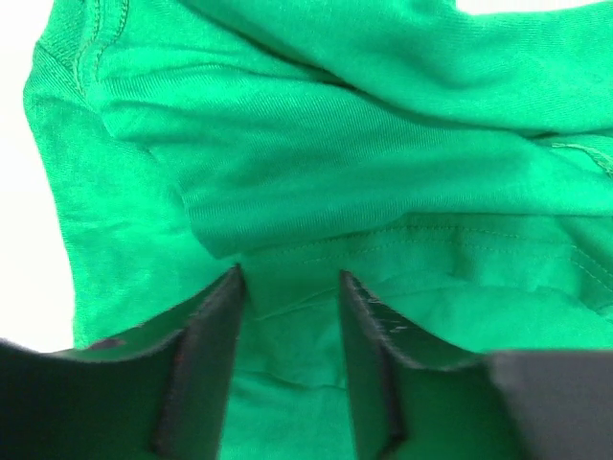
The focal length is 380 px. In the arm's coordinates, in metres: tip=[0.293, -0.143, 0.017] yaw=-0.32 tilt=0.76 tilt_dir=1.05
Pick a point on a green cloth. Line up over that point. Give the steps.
Green cloth: pixel (418, 146)
Spot straight below the gripper: (290, 277)
Gap right in the picture ≈ 0.040 m
Gap up in the picture ≈ 0.050 m
Picture right, in the arm's axes = (cos(yaw), sin(yaw)) = (cos(-0.32), sin(-0.32)) = (0.949, -0.315)
Picture up, in the arm's axes = (-sin(yaw), cos(yaw)) = (0.315, 0.949)
Move = gap right * picture right + gap up * picture up = 0.040 * (0.949, -0.315) + 0.050 * (0.315, 0.949) = (0.054, 0.035) m
Target = tip + move = (0.293, -0.143) + (0.054, 0.035) = (0.347, -0.108) m
Length of the move = sqrt(0.054^2 + 0.035^2) = 0.064 m
Already lined up (within 0.02 m)? 0.064 >= 0.02, so no
